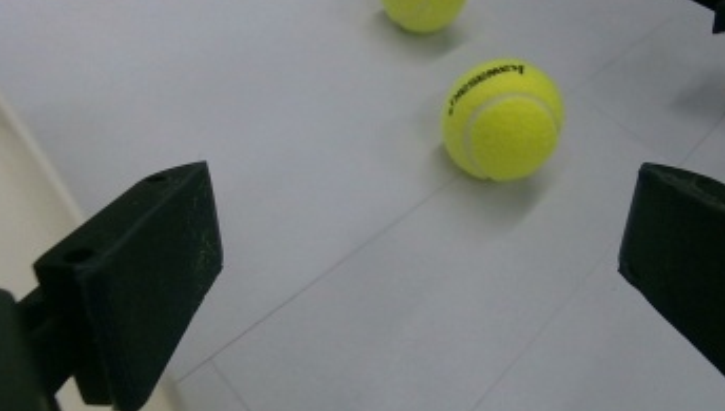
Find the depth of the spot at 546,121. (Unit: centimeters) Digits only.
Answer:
23.0
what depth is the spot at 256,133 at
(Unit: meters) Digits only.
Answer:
0.273
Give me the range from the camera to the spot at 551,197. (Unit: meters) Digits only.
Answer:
0.271
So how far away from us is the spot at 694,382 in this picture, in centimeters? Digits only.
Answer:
21.0
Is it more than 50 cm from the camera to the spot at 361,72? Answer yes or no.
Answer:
no
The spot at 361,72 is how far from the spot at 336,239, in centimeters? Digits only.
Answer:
13.7
